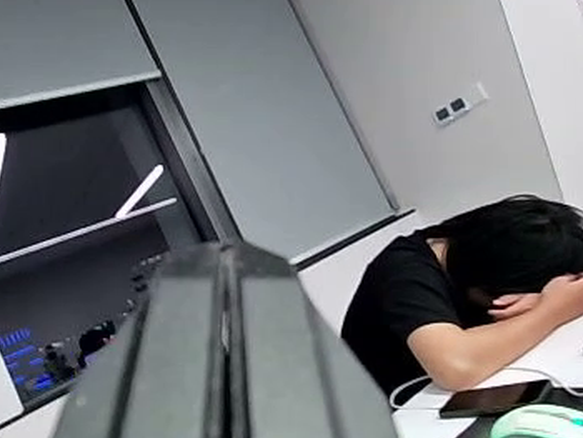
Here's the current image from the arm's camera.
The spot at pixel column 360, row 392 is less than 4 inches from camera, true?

yes

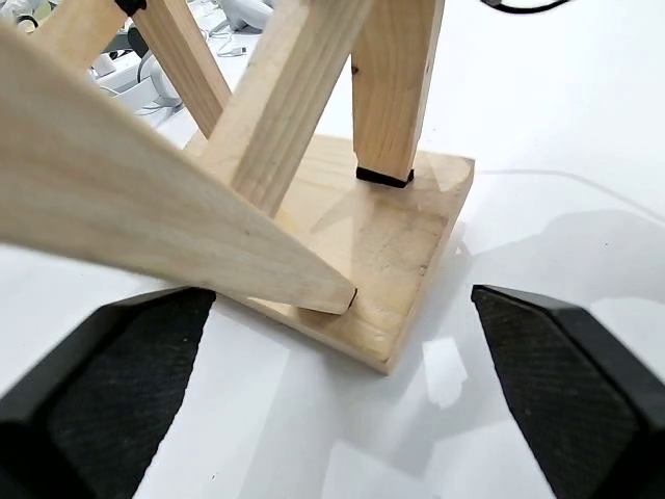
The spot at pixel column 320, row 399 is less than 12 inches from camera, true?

yes

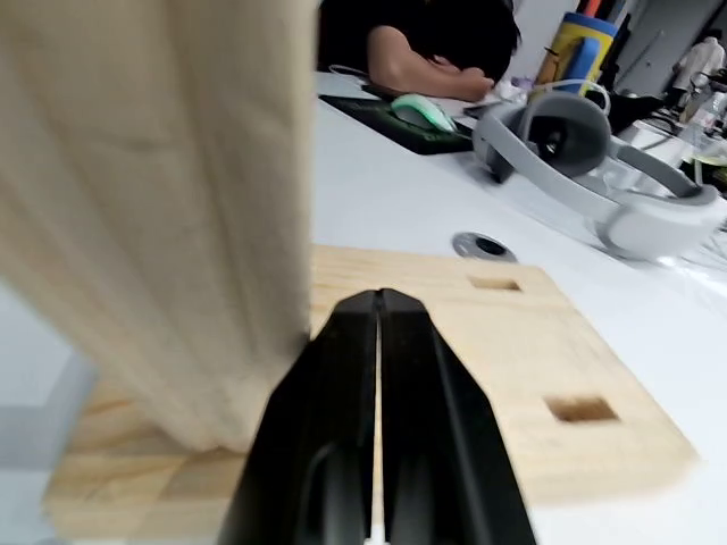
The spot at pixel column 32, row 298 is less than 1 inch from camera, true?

no

